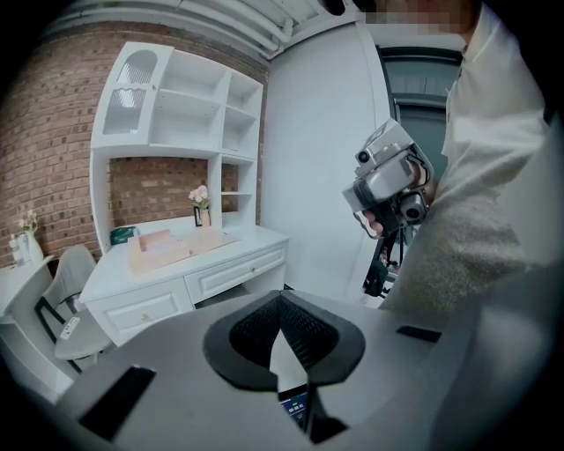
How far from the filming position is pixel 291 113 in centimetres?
96.0

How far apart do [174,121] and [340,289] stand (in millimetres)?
1741

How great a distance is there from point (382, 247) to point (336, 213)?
59.6cm

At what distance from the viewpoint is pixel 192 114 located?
67.2 cm

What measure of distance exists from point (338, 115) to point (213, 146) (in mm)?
885

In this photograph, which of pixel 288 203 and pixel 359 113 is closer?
pixel 359 113

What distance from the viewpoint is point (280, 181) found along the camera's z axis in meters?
1.172

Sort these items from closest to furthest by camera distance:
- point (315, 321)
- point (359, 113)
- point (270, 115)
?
1. point (315, 321)
2. point (359, 113)
3. point (270, 115)

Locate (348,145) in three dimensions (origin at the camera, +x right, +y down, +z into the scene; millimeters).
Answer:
(459, -535, 748)

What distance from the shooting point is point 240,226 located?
984 millimetres

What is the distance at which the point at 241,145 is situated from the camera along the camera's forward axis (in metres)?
0.984

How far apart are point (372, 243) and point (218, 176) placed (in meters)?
1.076

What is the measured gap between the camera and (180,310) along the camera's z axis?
1.298 ft

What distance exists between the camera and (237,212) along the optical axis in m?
1.176

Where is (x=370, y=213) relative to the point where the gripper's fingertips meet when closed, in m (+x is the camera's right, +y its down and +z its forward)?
(0.098, -0.068, 0.027)

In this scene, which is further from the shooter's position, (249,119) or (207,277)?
(249,119)

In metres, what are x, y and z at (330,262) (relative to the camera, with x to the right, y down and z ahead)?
(0.400, 0.290, 0.977)

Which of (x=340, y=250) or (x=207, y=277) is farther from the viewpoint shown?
(x=340, y=250)

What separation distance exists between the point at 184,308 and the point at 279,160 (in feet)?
4.058

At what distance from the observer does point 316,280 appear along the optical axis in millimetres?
1087

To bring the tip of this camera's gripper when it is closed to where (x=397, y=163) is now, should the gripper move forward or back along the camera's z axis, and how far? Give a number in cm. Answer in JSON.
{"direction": "back", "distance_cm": 2.1}

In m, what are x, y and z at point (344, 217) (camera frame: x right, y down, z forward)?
(0.445, -0.061, 0.862)

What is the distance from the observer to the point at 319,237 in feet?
3.318

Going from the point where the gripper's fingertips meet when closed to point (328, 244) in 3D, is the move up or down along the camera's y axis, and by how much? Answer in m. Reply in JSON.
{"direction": "down", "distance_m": 0.088}

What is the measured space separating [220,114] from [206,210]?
66.1 cm

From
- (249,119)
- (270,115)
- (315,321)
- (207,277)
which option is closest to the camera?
(315,321)

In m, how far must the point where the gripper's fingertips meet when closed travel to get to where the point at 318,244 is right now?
0.970
